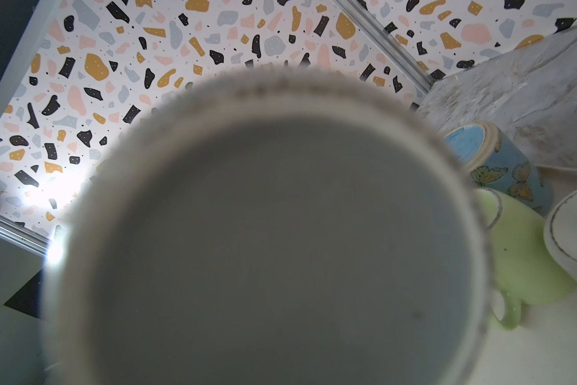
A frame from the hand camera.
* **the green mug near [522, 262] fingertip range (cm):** 21
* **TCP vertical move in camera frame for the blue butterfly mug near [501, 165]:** up
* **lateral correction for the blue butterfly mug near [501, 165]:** right
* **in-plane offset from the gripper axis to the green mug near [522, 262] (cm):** right by 19 / down by 5
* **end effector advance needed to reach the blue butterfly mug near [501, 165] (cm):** 16
